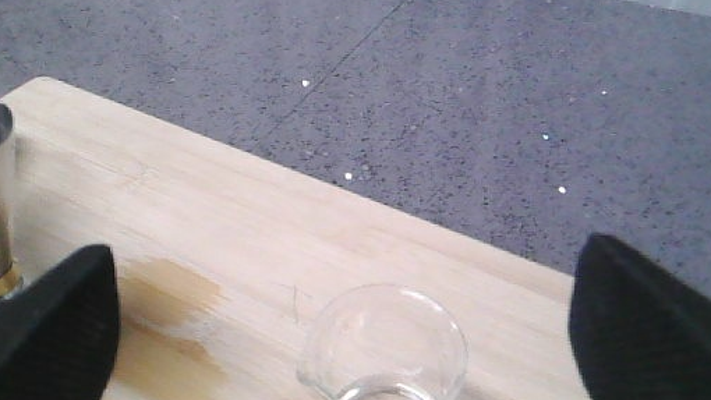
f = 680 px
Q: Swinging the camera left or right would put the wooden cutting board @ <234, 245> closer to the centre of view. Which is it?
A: left
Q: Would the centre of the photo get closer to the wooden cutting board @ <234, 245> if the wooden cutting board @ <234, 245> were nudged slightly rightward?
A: yes
